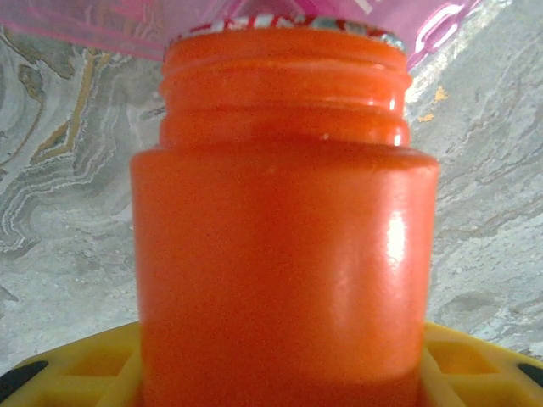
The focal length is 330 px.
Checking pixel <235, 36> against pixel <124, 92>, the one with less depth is pixel <235, 36>.
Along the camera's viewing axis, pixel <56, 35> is 8.9 centimeters out.
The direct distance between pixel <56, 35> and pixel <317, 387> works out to 10.7 centimeters.
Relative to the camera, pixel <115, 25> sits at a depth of 8.8 centimeters.
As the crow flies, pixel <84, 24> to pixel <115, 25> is 0.8 centimeters.
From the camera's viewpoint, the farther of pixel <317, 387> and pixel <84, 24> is pixel <84, 24>.
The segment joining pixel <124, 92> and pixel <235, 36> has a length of 5.9 centimeters.
